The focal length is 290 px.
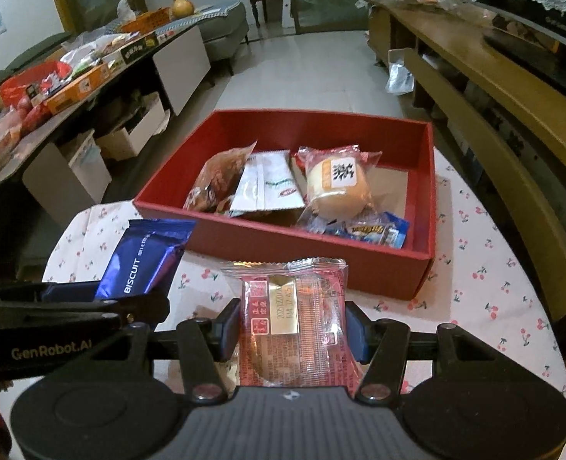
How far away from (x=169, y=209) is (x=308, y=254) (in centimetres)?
13.5

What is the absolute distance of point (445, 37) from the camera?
1.334 feet

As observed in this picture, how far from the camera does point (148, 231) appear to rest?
186 mm

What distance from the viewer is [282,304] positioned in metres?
0.131

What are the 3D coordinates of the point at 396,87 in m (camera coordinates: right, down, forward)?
(0.355, -0.456, 0.781)

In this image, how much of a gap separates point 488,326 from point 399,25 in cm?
109.3

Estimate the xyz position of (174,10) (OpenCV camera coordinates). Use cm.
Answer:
(-66.7, -133.7, 128.1)

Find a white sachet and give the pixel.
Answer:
(273, 184)

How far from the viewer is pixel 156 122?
34.29 inches

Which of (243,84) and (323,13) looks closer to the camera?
(243,84)

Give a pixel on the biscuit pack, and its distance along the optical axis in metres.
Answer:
(146, 257), 0.169 metres

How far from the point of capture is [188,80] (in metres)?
1.092

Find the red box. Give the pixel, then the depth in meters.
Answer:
[327, 126], 0.333 meters

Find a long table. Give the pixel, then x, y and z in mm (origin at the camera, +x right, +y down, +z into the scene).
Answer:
(180,68), at (-426, -671, 1000)

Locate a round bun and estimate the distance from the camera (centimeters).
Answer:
(337,192), 24.0 centimeters

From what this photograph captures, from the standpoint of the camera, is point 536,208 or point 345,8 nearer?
point 536,208

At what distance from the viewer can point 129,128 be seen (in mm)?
775

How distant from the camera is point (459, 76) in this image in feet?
1.346

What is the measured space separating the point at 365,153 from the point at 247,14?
332.6 centimetres

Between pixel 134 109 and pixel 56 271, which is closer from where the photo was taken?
pixel 56 271

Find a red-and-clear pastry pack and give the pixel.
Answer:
(294, 319)

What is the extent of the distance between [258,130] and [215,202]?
0.422 ft

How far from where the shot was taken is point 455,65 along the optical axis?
0.329 m
